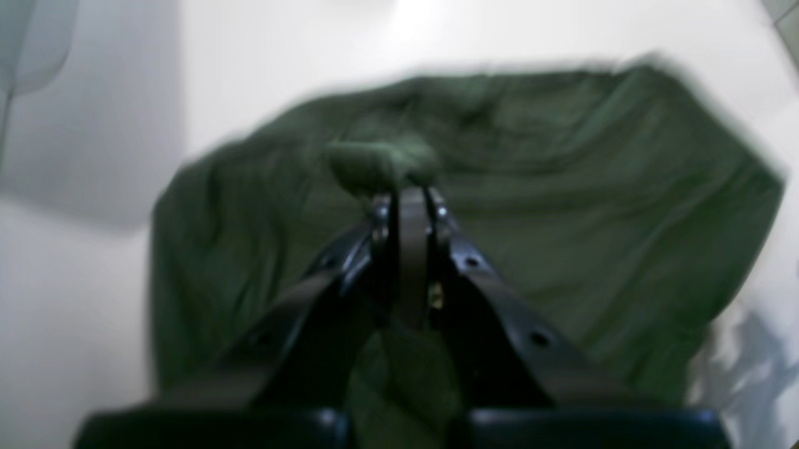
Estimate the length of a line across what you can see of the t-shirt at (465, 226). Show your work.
Actual span ≈ 60.9 cm
Opposite edges: (154, 217), (767, 235)
Span in the image = √((767 − 154)² + (235 − 217)²) = 613 px
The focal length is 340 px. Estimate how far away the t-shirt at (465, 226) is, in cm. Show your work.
Distance from the camera = focal length × actual span ÷ span in the image = 340 × 60.9 ÷ 613 = 33.8 cm
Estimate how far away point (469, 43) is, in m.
0.385
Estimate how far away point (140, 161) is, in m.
0.312
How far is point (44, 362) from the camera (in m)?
0.264
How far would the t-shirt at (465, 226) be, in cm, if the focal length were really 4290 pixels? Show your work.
Distance from the camera = focal length × actual span ÷ span in the image = 4290 × 60.9 ÷ 613 = 426.2 cm
